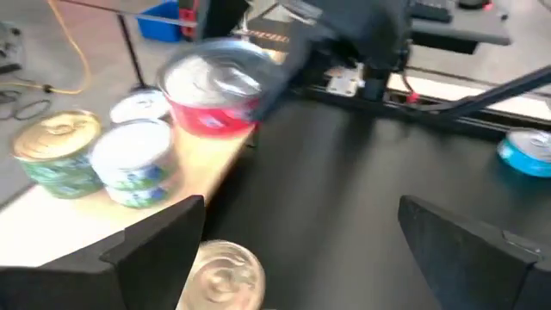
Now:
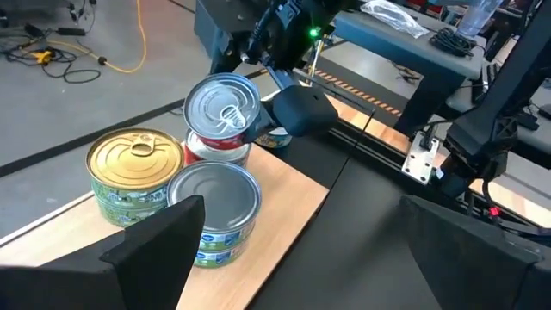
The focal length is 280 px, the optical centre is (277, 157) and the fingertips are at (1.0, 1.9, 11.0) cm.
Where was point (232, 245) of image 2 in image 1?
[160, 180]
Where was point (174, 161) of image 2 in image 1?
[92, 130]
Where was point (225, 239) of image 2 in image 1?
[148, 175]
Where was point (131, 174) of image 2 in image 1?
[53, 148]
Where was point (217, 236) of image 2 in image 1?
[138, 173]
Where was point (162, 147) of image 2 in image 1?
[81, 124]
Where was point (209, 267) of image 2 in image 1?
[150, 206]
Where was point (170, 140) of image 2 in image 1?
[86, 116]
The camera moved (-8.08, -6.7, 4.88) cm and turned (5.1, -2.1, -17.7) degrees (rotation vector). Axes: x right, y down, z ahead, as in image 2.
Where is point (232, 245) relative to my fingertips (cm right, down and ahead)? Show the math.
Match in image 1: (160, 180)
Lens distortion: small
Corrected for the turn = (160, 180) rotated by (-5.1, 2.1, 17.7) degrees = (166, 169)
Shift in y = 169 - 245 = -76 px
Pixels from centre = 169 - 157 = 12 px
Depth = (focal length * move down - pixels from centre * move ahead) / shift = (280 * (-6.7) - 12 * 4.88) / (-76) = (-1876 - 58.56) / (-76) = -1934.56 / (-76) = 25.5 cm
Right of the camera = (x - centre x) * depth / focal length = (232 - 277) * 25.5 / 280 = -4.1 cm
Down from the camera = (y - centre y) * depth / focal length = (245 - 157) * 25.5 / 280 = 8.0 cm
From the fingertips = (right, down, depth) - fingertips = (-4.1, 8.0, 25.5) - (1.0, 1.9, 11.0) = (-5.1, 6.1, 14.5) cm
Between the fingers? no
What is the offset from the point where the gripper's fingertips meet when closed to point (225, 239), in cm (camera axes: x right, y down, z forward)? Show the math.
Match in image 1: (148, 175)
Lens distortion: small
Corrected for the turn = (148, 175) rotated by (-5.1, 2.1, 17.7) degrees = (157, 161)
Shift in y = 161 - 239 = -78 px
Pixels from centre = 161 - 157 = 4 px
Depth = (focal length * move down - pixels from centre * move ahead) / shift = (280 * (-6.7) - 4 * 4.88) / (-78) = (-1876 - 19.52) / (-78) = -1895.52 / (-78) = 24.3 cm
Right of the camera = (x - centre x) * depth / focal length = (225 - 277) * 24.3 / 280 = -4.5 cm
Down from the camera = (y - centre y) * depth / focal length = (239 - 157) * 24.3 / 280 = 7.1 cm
From the fingertips = (right, down, depth) - fingertips = (-4.5, 7.1, 24.3) - (1.0, 1.9, 11.0) = (-5.5, 5.2, 13.3) cm
Between the fingers? no
